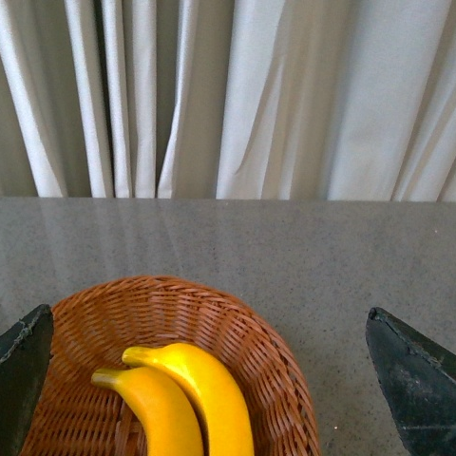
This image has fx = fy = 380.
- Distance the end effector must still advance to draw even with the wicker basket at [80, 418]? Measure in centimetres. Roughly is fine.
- In the pointing direction, the distance still to close between the jaws and the wicker basket at [80, 418] is 11 cm.
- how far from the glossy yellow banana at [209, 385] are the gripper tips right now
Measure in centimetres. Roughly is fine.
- The separation between the fingertips and the glossy yellow banana at [209, 385] measures 20 cm.
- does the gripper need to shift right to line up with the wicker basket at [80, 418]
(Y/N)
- N.
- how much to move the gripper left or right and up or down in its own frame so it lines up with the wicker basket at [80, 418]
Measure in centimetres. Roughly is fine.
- The alignment correction needed for the wicker basket at [80, 418] in the gripper's frame is 9 cm to the left and 21 cm down.
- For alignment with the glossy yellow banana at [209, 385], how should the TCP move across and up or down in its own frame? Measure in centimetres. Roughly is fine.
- The alignment correction needed for the glossy yellow banana at [209, 385] in the tool frame is 1 cm to the right and 17 cm down.
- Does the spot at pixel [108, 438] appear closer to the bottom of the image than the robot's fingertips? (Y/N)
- Y.
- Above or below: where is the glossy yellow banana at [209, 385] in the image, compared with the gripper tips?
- The glossy yellow banana at [209, 385] appears below the gripper tips in the image.
